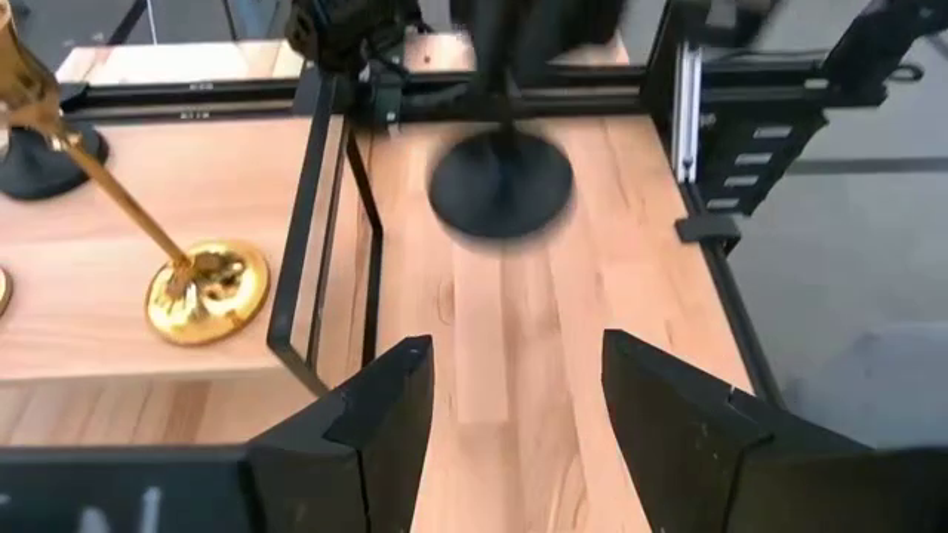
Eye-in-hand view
> Describe the move, relative to the hand, that would put the fingertips at the black holder near (40,175).
a. 296 millimetres left, 9 millimetres up, 214 millimetres forward
b. 296 millimetres right, 9 millimetres up, 214 millimetres forward
a
> Up or down from the gripper's aim in the wrist cam: how far to the gold stem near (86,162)?
a. 32 millimetres up
b. 32 millimetres down
a
> If the gripper were to line up with the gold stem, would it shift left or right?
a. left
b. right
a
> how far till the fingertips are even with the gold stem
a. 89 millimetres
b. 51 millimetres
a
